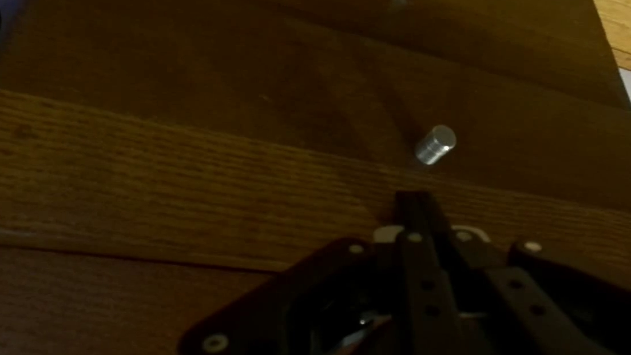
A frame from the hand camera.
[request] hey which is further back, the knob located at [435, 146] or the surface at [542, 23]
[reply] The surface at [542, 23].
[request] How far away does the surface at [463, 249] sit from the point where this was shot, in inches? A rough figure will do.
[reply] 5 in.
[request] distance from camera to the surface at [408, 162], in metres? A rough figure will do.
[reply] 0.21 m.
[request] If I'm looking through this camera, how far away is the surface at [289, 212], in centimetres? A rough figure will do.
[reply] 18 cm.
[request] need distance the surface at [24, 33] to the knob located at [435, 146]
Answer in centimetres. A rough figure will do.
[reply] 19 cm.
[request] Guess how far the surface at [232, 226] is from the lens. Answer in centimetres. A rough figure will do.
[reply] 18 cm.
